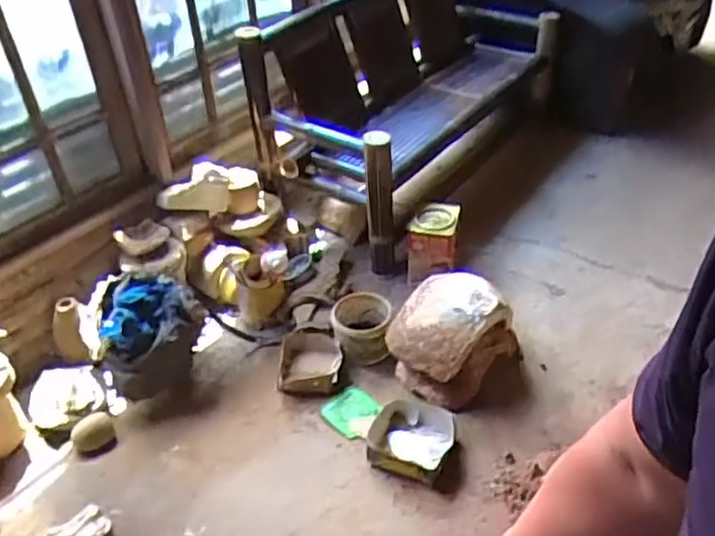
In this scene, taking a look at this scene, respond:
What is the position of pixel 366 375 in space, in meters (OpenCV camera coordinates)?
(0.026, 0.308, 1.891)

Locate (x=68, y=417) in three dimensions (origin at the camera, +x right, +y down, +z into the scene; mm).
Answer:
(-772, 401, 1770)

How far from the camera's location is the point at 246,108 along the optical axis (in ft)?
7.109

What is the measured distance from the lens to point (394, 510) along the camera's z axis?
1602 mm

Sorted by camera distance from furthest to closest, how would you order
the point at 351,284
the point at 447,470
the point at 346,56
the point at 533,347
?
the point at 346,56 → the point at 351,284 → the point at 533,347 → the point at 447,470

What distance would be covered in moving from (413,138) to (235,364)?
94.5cm

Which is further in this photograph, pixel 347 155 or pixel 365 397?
pixel 347 155

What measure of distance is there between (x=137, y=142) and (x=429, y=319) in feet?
3.266

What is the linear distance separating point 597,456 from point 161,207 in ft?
5.869

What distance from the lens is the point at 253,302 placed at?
2.001m

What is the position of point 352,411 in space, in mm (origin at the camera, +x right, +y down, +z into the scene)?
(-12, 391, 1793)

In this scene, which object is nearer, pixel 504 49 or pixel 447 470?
pixel 447 470

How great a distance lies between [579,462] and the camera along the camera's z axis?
1.691 ft

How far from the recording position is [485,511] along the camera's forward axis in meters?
1.580

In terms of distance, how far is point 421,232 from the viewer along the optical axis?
6.742 ft

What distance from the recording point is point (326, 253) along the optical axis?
2.440 metres

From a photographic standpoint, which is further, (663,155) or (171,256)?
(663,155)

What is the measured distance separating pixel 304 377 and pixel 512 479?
0.619 metres

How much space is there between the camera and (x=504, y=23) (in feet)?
8.128

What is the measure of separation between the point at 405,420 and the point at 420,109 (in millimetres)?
1073

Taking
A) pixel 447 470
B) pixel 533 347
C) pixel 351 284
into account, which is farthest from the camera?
pixel 351 284

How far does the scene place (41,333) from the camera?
1809 millimetres

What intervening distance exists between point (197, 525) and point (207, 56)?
4.361 feet
